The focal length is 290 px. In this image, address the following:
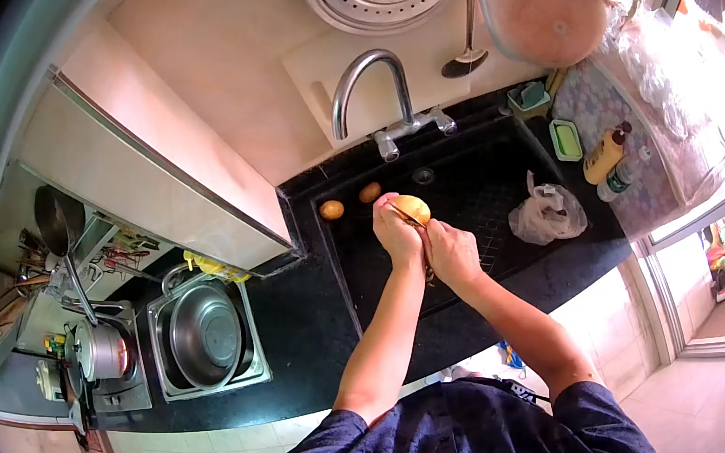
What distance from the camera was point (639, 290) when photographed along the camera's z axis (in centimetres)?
94.1

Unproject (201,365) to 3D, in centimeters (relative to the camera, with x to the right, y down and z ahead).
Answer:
(-52.2, 43.6, 72.6)

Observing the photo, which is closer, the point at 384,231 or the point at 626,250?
the point at 384,231

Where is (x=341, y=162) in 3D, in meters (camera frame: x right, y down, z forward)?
(-0.057, -0.173, 0.763)

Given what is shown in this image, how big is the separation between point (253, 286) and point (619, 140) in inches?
41.38

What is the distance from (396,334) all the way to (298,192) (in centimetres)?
54.2

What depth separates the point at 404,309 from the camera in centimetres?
40.7

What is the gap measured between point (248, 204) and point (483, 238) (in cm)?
58.0

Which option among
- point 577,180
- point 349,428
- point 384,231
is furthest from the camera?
point 577,180

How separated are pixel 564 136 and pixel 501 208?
0.296 meters

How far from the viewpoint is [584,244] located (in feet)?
1.848

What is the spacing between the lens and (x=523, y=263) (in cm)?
62.1

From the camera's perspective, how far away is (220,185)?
45.6 cm

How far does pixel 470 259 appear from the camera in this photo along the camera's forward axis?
416 millimetres

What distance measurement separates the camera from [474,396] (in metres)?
0.364

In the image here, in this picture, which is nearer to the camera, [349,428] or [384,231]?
[349,428]

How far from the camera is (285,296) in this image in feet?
2.367

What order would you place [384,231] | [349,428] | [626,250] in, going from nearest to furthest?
[349,428]
[384,231]
[626,250]

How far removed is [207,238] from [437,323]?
793 mm

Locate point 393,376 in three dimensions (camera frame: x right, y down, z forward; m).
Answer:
(0.044, 0.219, 0.375)

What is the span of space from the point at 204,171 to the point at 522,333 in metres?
0.557

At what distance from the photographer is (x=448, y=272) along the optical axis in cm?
42.1
